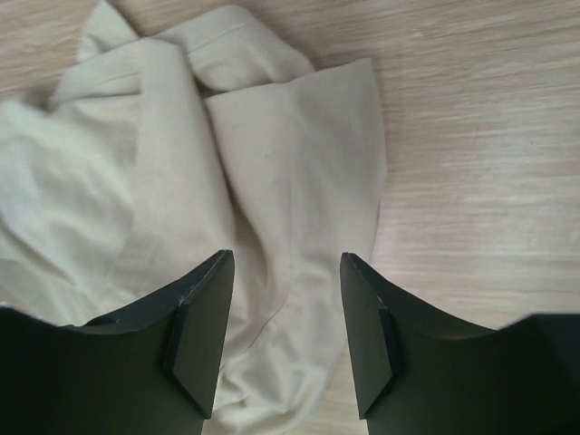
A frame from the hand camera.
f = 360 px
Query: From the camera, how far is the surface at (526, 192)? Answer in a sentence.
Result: The surface at (526, 192) sits 186 mm from the camera.
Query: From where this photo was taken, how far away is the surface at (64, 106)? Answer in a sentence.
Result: In camera coordinates, the surface at (64, 106) has a depth of 255 mm.
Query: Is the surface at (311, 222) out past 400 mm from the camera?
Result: no
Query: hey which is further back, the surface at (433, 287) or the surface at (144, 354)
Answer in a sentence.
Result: Of the surface at (433, 287) and the surface at (144, 354), the one with the larger depth is the surface at (433, 287).
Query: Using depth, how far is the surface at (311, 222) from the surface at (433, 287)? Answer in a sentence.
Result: The real-world distance between the surface at (311, 222) and the surface at (433, 287) is approximately 87 mm.
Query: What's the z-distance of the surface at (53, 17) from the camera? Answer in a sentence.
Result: In camera coordinates, the surface at (53, 17) has a depth of 233 mm.
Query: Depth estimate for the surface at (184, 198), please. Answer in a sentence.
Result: The distance between the lens and the surface at (184, 198) is 239 mm.
